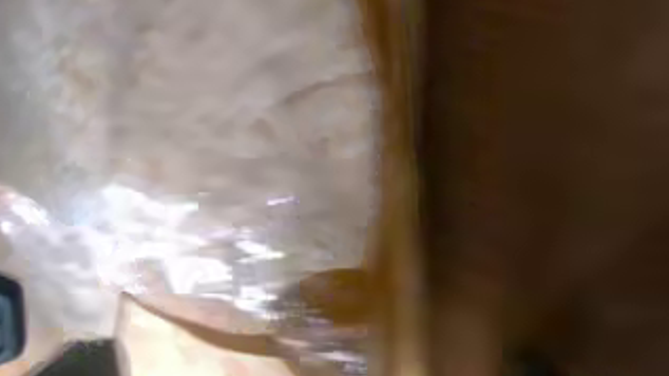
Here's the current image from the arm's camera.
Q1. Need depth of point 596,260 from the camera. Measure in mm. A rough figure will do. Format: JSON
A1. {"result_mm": 91}

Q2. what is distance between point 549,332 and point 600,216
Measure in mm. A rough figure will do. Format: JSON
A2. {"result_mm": 20}

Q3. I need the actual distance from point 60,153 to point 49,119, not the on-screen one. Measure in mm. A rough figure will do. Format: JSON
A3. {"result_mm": 8}

